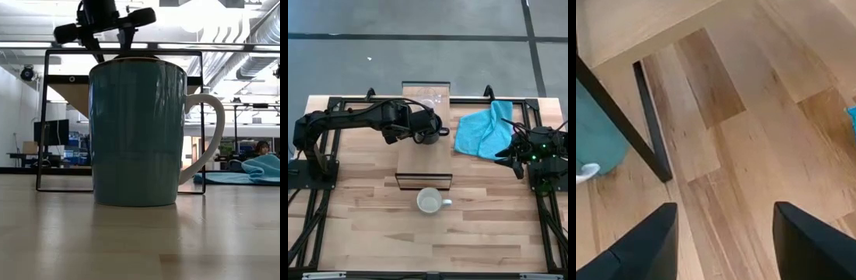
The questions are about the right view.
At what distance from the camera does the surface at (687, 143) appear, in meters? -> 0.369 m.
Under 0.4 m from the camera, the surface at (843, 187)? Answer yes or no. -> Yes.
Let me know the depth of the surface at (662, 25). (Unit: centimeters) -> 23.8 cm.
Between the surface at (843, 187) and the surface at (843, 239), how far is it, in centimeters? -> 22.5 cm.
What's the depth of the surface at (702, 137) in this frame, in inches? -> 14.5 in.
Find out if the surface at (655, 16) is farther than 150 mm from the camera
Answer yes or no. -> Yes.
